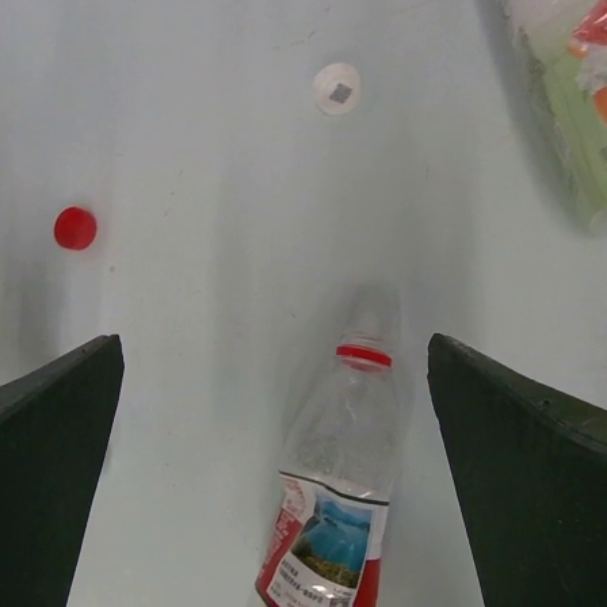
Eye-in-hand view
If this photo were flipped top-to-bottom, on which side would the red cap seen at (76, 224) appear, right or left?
Left
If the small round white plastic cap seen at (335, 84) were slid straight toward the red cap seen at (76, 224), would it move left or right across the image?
Left
